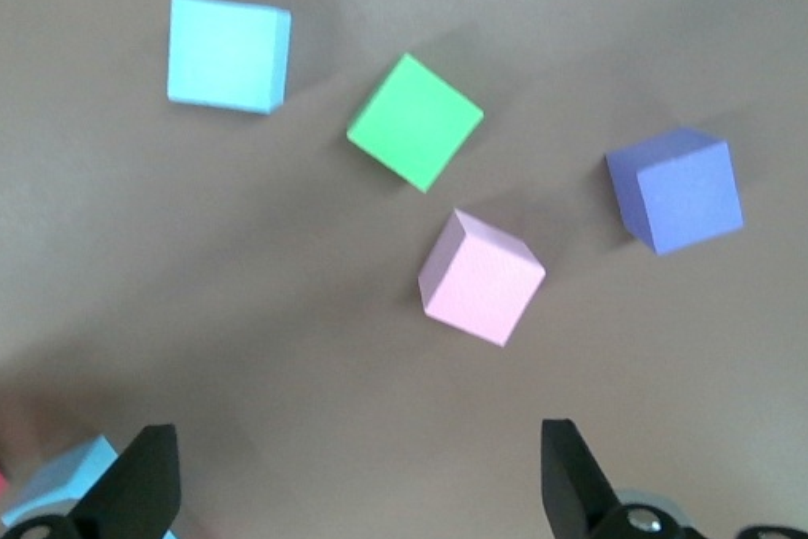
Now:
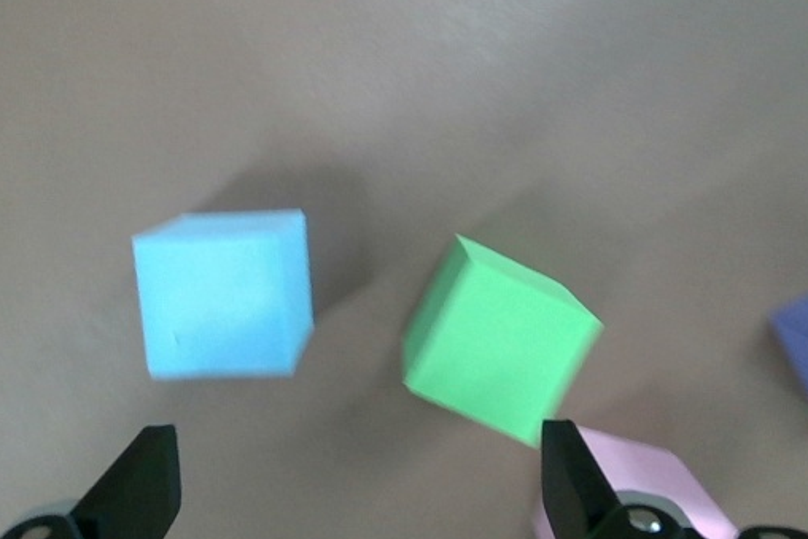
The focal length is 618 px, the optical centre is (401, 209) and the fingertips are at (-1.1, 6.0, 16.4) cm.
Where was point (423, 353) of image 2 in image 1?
[363, 116]
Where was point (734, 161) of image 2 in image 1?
[602, 38]
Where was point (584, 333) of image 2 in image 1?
[473, 123]
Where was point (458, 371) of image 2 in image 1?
[384, 133]
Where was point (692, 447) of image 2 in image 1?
[538, 240]
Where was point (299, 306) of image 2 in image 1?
[280, 72]
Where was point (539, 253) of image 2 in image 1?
[457, 76]
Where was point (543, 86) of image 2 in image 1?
out of view
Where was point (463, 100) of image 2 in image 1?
out of view
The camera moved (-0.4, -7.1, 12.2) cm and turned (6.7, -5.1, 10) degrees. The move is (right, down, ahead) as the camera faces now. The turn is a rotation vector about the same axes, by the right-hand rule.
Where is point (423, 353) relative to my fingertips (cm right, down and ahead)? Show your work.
In image 1: (363, 116)
Lens distortion: small
With the camera's turn undone = (363, 116) rotated by (-6.7, 5.1, -10) degrees = (409, 192)
Parallax in y = 192 - 353 = -161 px
Pixels from centre = 192 - 209 = -17 px
Depth = (focal length * move down - pixels from centre * move ahead) / parallax = (618 * (-7.1) - (-17) * 12.2) / (-161) = (-4387.8 - (-207.4)) / (-161) = -4180.4 / (-161) = 26.0 cm
Right of the camera = (x - centre x) * depth / focal length = (423 - 401) * 26.0 / 618 = 0.9 cm
Down from the camera = (y - centre y) * depth / focal length = (353 - 209) * 26.0 / 618 = 6.1 cm
Offset = (right, down, depth) - fingertips = (0.9, 6.1, 26.0) - (-1.1, 6.0, 16.4) = (2.0, 0.1, 9.6) cm
Is that point where the fingertips would close? no
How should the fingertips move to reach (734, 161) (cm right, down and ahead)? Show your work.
In image 1: (602, 38)
Lens distortion: small
With the camera's turn undone = (602, 38) rotated by (-6.7, 5.1, -10) degrees = (631, 73)
Parallax in x = 631 - 734 = -103 px
Pixels from centre = 631 - 401 = 230 px
Depth = (focal length * move right - pixels from centre * move ahead) / parallax = (618 * (-0.4) - 230 * 12.2) / (-103) = (-247.2 - 2806) / (-103) = -3053.2 / (-103) = 29.6 cm
Right of the camera ~ 16.1 cm
Down from the camera ~ -2.3 cm
Offset = (right, down, depth) - fingertips = (16.1, -2.3, 29.6) - (-1.1, 6.0, 16.4) = (17.2, -8.3, 13.2) cm
Is that point where the fingertips would close? no
